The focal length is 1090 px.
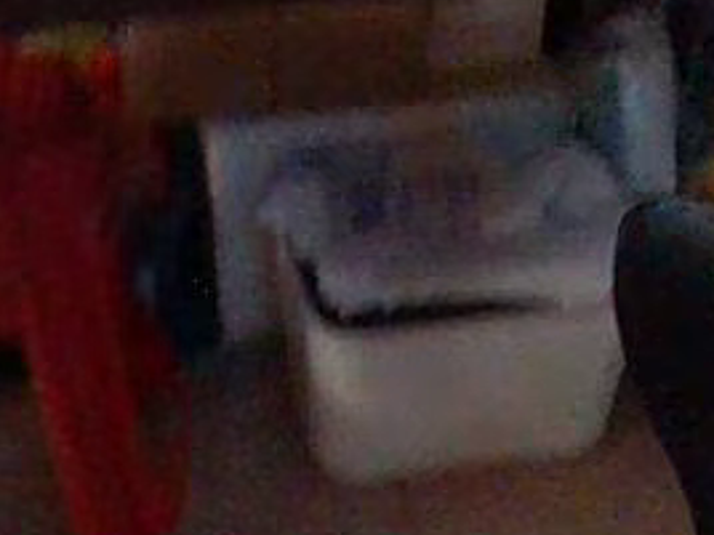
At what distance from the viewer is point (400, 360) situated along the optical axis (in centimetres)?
100.8

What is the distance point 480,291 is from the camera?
3.178ft

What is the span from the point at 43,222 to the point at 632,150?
1.837ft

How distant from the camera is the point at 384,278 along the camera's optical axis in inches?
37.01

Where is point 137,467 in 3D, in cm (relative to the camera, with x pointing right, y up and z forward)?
(-17.4, -15.7, 85.2)

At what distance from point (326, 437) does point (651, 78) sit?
1.477 ft

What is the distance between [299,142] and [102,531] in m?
0.40

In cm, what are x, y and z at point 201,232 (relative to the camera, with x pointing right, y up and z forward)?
(-16.3, 3.5, 111.3)

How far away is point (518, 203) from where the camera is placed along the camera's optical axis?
1.02 m

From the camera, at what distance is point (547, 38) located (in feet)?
3.55

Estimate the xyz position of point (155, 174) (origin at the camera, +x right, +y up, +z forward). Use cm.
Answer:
(-20.2, 9.2, 106.5)

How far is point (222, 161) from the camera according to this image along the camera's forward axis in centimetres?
103.2

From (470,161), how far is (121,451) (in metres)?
0.45

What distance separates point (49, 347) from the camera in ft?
2.48

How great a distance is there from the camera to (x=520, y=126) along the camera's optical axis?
1.07 metres

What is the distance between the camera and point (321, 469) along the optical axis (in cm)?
111.7
